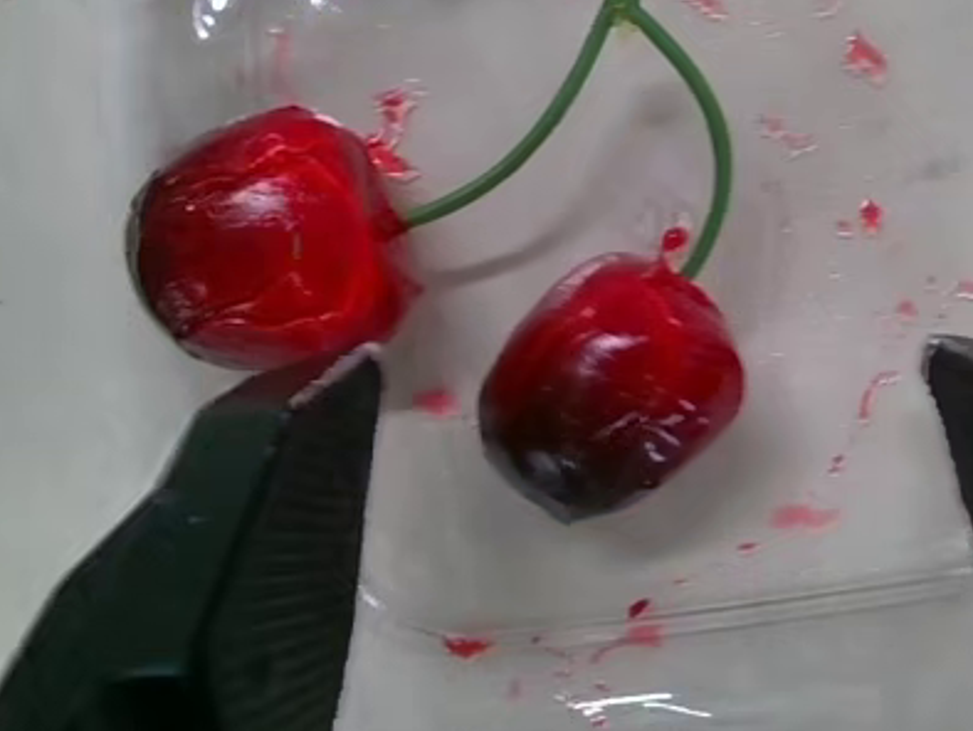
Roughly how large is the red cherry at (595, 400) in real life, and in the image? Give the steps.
Real size ≈ 3.0 cm
Edges: (513, 483), (703, 293)
Size in the image = √((703 − 513)² + (483 − 293)²) = 269 px
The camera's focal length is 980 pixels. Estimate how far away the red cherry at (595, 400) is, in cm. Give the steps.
Distance from the camera = focal length × real size / size in the image = 980 × 3.0 / 269 = 10.9 cm
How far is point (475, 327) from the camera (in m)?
0.119
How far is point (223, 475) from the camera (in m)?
0.070
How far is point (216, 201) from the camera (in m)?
0.100
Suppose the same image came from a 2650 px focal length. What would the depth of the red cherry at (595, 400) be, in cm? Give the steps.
Distance from the camera = focal length × real size / size in the image = 2650 × 3.0 / 269 = 29.6 cm
